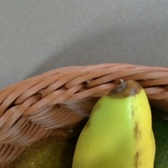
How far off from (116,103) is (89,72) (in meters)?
0.023

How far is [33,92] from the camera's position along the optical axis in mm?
147

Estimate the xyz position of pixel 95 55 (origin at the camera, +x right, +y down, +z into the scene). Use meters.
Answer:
(0.009, -0.019, 0.207)

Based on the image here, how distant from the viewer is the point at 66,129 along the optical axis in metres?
0.181

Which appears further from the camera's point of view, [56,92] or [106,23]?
[106,23]

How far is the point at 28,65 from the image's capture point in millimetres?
213

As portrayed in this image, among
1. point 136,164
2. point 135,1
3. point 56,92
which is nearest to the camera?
point 136,164

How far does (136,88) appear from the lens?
0.129 metres

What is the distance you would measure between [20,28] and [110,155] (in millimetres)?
120

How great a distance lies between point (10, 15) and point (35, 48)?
0.025 m

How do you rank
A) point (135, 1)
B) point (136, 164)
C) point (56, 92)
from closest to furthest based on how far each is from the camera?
point (136, 164) < point (56, 92) < point (135, 1)

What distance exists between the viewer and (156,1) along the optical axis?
197 millimetres

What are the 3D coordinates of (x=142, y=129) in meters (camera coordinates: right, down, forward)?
(0.025, 0.019, 0.123)

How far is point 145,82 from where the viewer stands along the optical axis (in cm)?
13.7

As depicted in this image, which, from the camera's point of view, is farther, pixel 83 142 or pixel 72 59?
pixel 72 59

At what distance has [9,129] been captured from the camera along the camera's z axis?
0.523 feet

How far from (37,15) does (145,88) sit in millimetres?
101

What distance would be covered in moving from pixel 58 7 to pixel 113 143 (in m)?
0.114

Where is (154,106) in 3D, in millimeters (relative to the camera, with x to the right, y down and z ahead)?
(38, 12, 156)

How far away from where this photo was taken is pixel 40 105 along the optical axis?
0.143 metres

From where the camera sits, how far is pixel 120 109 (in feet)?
0.406

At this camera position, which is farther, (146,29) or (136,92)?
(146,29)

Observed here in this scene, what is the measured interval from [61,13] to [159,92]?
0.097 m
